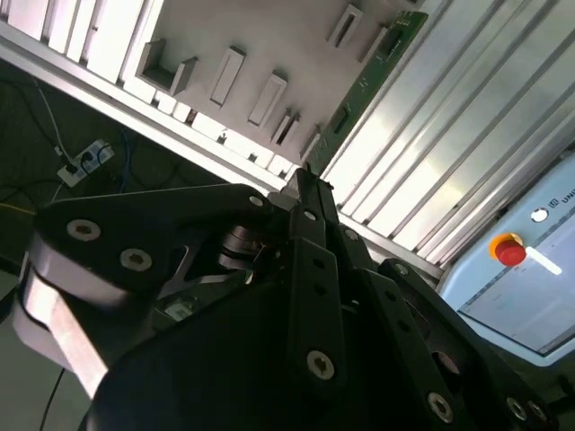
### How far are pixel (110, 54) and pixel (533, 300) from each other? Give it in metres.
approximately 0.57 metres

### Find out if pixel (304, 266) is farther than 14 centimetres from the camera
no

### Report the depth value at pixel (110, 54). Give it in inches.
approximately 14 inches

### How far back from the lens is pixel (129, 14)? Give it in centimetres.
approximately 34 centimetres

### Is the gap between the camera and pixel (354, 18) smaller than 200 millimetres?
no

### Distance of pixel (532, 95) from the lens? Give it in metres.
approximately 0.36 metres

